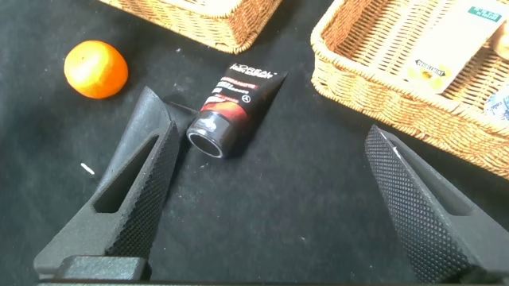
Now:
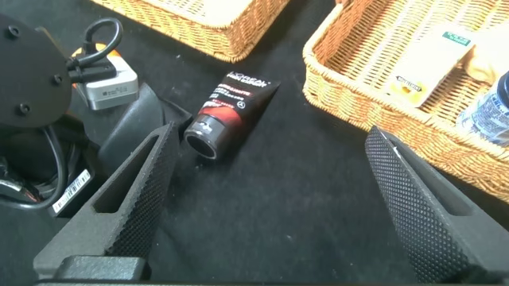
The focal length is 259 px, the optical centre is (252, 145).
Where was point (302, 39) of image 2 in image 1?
[309, 24]
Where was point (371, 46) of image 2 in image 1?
[385, 28]
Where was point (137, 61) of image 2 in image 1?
[136, 57]
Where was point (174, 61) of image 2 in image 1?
[174, 55]
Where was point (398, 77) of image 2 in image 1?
[417, 61]
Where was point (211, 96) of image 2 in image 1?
[214, 91]
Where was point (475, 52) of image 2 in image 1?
[505, 28]
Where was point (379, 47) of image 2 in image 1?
[394, 29]
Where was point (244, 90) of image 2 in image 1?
[249, 83]
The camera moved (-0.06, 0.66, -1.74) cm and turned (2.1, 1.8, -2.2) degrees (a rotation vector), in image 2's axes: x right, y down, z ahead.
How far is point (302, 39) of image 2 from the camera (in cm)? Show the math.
Same point in image 1: (309, 24)
Lens distortion: small
Without the rotation = (309, 24) rotated by (-2.1, -1.8, 2.2) degrees = (304, 38)
Shift in x = 304 - 302 = 2 px, too small to triangulate
Estimated depth ≈ 35.3 cm
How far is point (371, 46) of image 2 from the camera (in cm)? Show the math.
Same point in image 1: (385, 28)
Lens distortion: small
Without the rotation = (385, 28) rotated by (-2.1, -1.8, 2.2) degrees = (377, 46)
Shift in x = 377 - 371 = 6 px, too small to triangulate
Estimated depth ≈ 32.6 cm
